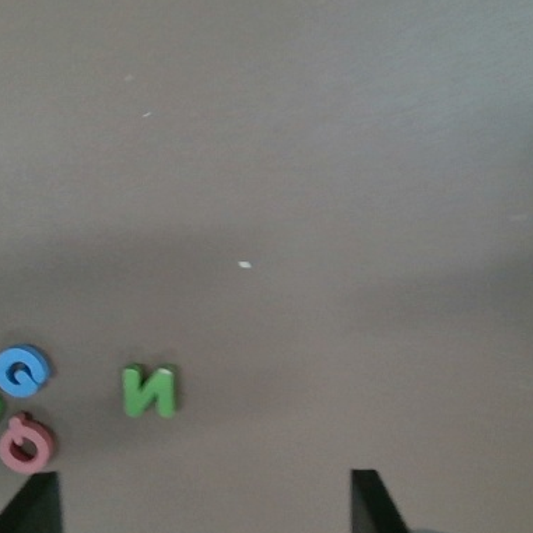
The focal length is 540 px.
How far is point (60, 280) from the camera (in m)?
0.326
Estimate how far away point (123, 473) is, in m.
0.352
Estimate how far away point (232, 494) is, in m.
0.352
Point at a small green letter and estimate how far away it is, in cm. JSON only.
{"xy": [158, 389], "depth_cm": 33.1}
